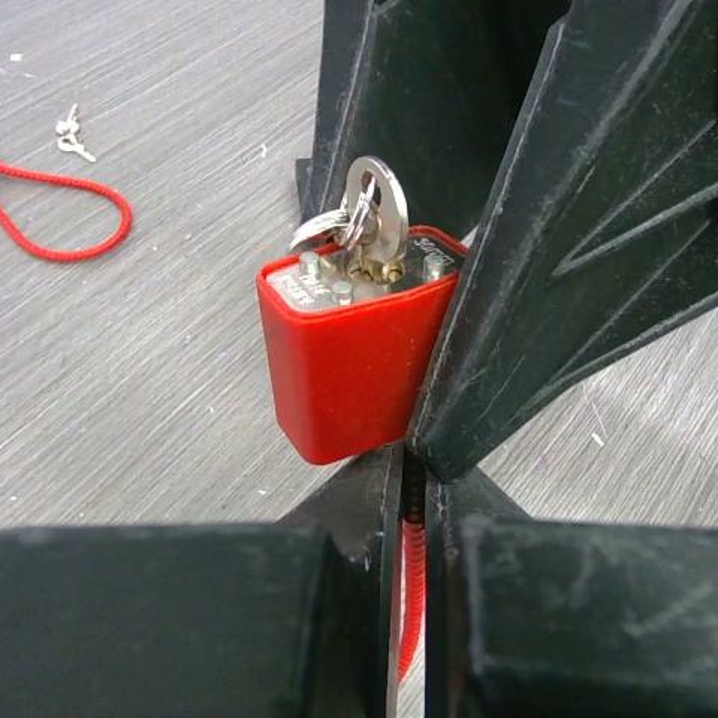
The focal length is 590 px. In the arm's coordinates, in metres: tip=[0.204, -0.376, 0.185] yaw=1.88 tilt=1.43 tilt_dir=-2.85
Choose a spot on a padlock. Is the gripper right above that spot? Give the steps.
Padlock: pixel (353, 307)
Where the gripper would land: (410, 428)
Error right in the image ≈ -0.013 m
Error up in the image ≈ -0.013 m (as if seen from straight overhead; perspective puts the point's pixel above the landing spot)
Image right, in the arm's axes = (cos(yaw), sin(yaw)) = (cos(1.88), sin(1.88)) = (-0.304, 0.953)
Image up, in the arm's axes = (-sin(yaw), cos(yaw)) = (-0.953, -0.304)
Move = error right × image right + error up × image up = -0.013 × (-0.304, 0.953) + (-0.013) × (-0.953, -0.304) = (0.016, -0.008) m
Goal = tip + move = (0.204, -0.376) + (0.016, -0.008) = (0.220, -0.384) m
Length of the move = √(0.016² + (-0.008)²) = 0.018 m
Lined up (within 0.02 m)? 0.018 < 0.02, so yes
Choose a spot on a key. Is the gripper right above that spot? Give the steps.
Key: pixel (68, 142)
Where the gripper would land: (410, 428)
Error right in the image ≈ -0.228 m
Error up in the image ≈ 0.274 m
Image right, in the arm's axes = (cos(yaw), sin(yaw)) = (cos(1.88), sin(1.88)) = (-0.304, 0.953)
Image up, in the arm's axes = (-sin(yaw), cos(yaw)) = (-0.953, -0.304)
Move = error right × image right + error up × image up = -0.228 × (-0.304, 0.953) + 0.274 × (-0.953, -0.304) = (-0.192, -0.301) m
Goal = tip + move = (0.204, -0.376) + (-0.192, -0.301) = (0.012, -0.677) m
Length of the move = √((-0.192)² + (-0.301)²) = 0.357 m
Lined up (within 0.02 m)? 0.357 ≥ 0.02, so no
